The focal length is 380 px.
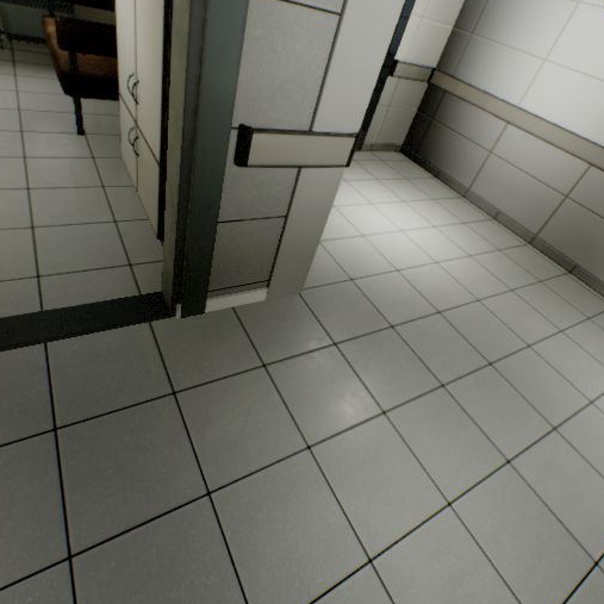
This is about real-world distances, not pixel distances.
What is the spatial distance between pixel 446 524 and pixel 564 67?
4.26 metres

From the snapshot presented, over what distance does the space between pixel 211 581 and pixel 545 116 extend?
4.77m

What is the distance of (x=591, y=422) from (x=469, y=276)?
139 centimetres

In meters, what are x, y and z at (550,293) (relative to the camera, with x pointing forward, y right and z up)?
(3.60, 2.32, 0.09)

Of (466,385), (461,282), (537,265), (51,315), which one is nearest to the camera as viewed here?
(51,315)

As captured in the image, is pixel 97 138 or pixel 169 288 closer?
pixel 169 288

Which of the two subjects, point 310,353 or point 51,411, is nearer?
point 51,411

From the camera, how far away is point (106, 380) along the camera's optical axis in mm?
1863

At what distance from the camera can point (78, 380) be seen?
1.83 metres

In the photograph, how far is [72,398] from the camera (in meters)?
1.76

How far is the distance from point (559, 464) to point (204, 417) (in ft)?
6.45

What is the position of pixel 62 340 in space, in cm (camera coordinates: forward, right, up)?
(195, -123, -19)

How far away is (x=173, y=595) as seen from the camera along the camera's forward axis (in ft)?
4.56

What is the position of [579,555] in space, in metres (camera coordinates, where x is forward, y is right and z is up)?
(1.88, 1.28, -1.17)

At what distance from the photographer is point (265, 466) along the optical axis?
178cm

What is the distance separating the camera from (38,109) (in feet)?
12.0

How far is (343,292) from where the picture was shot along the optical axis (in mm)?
2818

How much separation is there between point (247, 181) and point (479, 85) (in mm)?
3987

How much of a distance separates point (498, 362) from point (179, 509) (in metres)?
2.21

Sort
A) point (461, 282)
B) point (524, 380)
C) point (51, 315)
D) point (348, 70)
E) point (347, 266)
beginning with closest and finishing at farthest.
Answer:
point (348, 70) → point (51, 315) → point (524, 380) → point (347, 266) → point (461, 282)

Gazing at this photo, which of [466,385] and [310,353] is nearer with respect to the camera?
[310,353]

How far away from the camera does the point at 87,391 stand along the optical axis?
1.80 metres

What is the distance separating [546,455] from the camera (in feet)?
7.35
